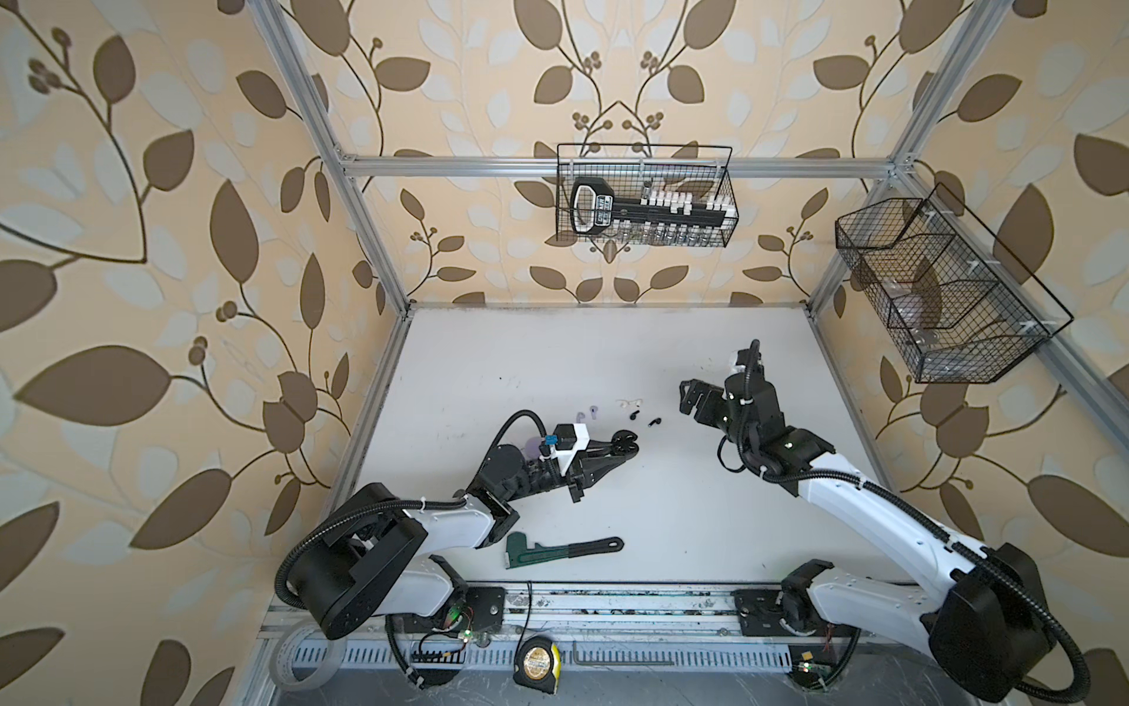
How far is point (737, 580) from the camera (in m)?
0.785
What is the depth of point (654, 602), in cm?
76.5
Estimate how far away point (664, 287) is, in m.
1.220
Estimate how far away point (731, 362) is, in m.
1.103
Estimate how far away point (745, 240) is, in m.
1.084
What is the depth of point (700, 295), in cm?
123.7
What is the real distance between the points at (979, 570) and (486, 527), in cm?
56.0
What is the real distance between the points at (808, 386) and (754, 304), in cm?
30.7
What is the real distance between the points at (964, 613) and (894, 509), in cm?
10.6
